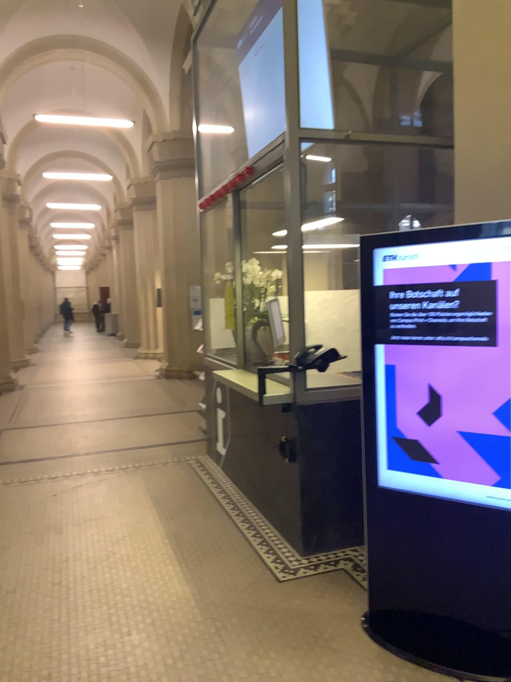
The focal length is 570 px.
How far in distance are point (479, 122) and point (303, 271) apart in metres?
1.19

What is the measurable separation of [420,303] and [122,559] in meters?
2.29

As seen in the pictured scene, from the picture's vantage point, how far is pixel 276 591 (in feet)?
9.68

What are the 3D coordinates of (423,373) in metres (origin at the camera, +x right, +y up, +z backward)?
(0.74, -0.17, -2.51)

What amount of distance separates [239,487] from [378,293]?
97.4 inches

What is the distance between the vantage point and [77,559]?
11.1ft

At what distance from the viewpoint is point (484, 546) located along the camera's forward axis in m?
2.36

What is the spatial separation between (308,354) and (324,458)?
0.65 meters

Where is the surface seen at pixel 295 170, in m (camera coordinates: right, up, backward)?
(0.24, 0.95, -3.30)

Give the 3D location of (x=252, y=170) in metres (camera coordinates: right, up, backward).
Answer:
(-0.01, 1.10, -3.83)

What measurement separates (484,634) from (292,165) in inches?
99.4

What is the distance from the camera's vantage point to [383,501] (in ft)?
8.63

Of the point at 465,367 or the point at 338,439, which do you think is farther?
the point at 338,439

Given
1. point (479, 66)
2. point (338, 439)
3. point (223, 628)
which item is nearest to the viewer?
point (223, 628)

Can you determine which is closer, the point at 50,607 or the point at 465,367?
the point at 465,367

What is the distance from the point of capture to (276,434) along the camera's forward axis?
374 cm

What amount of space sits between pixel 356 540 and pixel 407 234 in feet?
6.36

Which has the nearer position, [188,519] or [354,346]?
[354,346]

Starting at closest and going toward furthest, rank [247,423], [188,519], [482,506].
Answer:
[482,506], [188,519], [247,423]

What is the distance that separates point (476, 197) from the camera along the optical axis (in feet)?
9.63

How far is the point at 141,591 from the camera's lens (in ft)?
9.84

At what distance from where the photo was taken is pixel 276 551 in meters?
3.38

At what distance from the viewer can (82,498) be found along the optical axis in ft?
14.4
